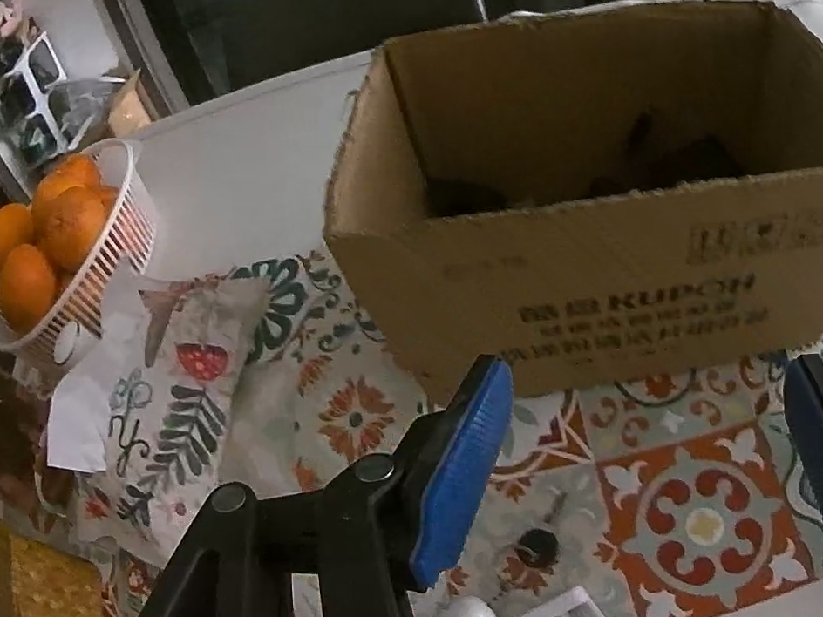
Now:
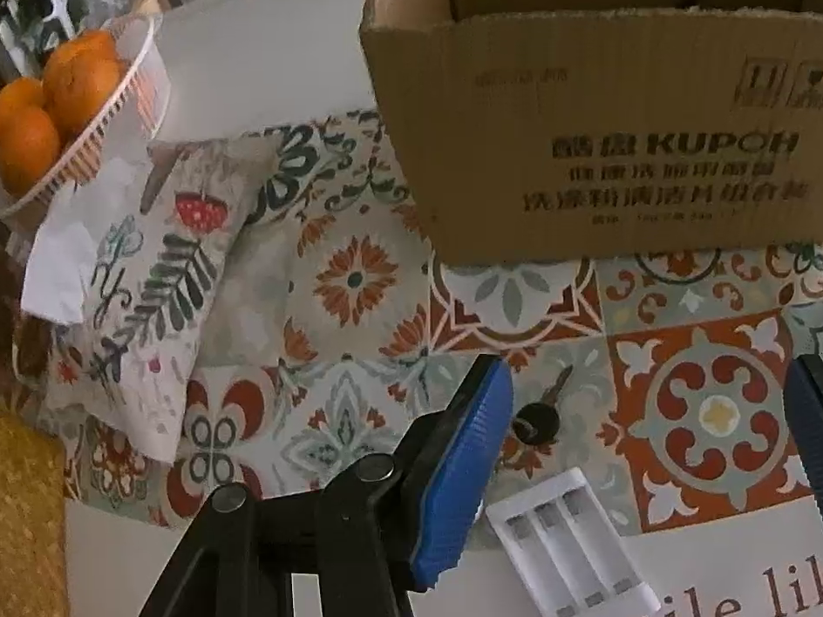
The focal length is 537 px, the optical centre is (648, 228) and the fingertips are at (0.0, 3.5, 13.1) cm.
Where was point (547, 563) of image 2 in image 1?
out of view
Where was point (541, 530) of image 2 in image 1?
out of view
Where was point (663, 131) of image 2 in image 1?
[623, 292]
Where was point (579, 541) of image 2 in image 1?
out of view
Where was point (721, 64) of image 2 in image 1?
[670, 234]
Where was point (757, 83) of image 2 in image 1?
[707, 243]
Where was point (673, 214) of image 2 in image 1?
[644, 351]
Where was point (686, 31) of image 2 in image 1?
[632, 213]
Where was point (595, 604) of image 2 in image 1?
out of view
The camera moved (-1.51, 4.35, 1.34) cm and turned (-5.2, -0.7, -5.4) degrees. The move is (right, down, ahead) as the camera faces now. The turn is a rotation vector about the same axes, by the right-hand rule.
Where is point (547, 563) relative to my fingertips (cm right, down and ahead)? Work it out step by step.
Match in image 1: out of view, so can't triangulate
Estimated depth: about 19.4 cm
Right of the camera: about -4.3 cm
Down from the camera: about 14.3 cm
Offset = (right, down, depth) - fingertips = (-4.3, 14.3, 19.4) - (0.0, 3.5, 13.1) = (-4.3, 10.8, 6.3) cm
Between the fingers? no
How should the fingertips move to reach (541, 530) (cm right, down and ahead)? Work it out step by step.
Match in image 1: out of view, so can't triangulate
Estimated depth: about 20.3 cm
Right of the camera: about -4.6 cm
Down from the camera: about 13.1 cm
Offset = (right, down, depth) - fingertips = (-4.6, 13.1, 20.3) - (0.0, 3.5, 13.1) = (-4.6, 9.6, 7.2) cm
Between the fingers? no
